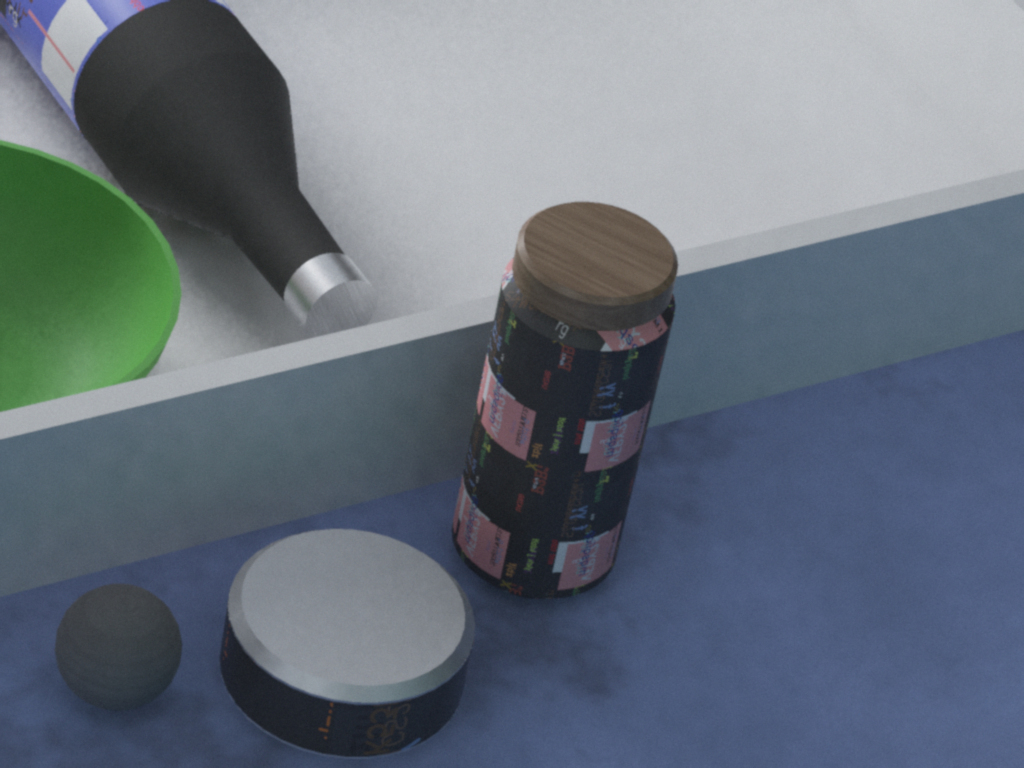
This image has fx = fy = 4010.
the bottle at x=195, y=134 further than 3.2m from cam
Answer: no
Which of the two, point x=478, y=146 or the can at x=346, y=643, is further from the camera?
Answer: point x=478, y=146
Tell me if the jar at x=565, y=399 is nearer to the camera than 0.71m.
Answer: no
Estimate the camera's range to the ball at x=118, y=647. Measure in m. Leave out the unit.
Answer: 1.33
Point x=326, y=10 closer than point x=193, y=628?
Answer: no
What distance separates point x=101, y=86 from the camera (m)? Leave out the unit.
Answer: 1.54
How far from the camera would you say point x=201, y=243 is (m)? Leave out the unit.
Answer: 1.56
